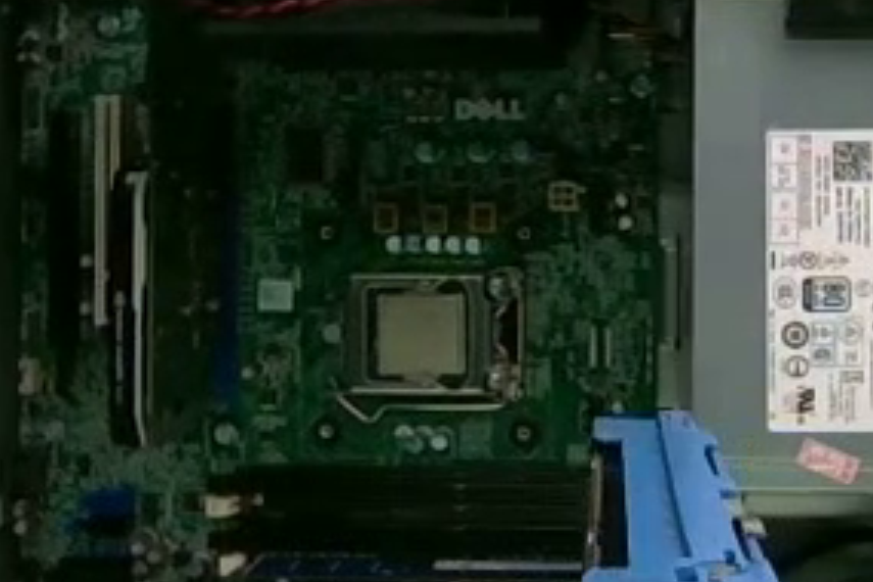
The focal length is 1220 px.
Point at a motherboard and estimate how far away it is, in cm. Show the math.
Pixel: (338, 304)
Endpoints: (22, 315), (659, 323)
Apparent size = sqrt((659 - 22)^2 + (323 - 315)^2) = 637 px
Real size: about 24.2 cm
Depth = focal length * real size / apparent size = 1220 * 24.2 / 637 = 46.3 cm
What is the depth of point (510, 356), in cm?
45.0
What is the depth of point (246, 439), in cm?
45.6
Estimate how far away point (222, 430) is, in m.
0.46
